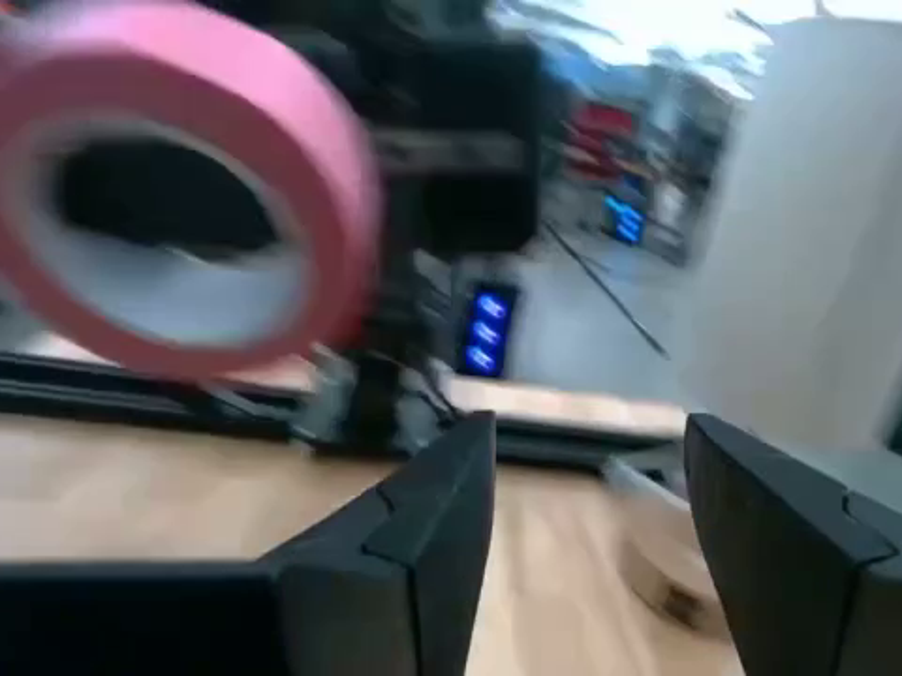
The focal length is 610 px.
A cursor meant for the pink tape roll was placed on the white cylinder @ (852, 175) by mistake. Which direction, as seen in this photo, corrects it: right or left?
left
With only leftward moves allowed in the camera's view, which of the white cylinder @ (852, 175) or the pink tape roll should be moved to close the gap between them?
the white cylinder
In a depth map from this camera where larger values mean farther, would the pink tape roll have a larger value than the white cylinder @ (852, 175)?
no
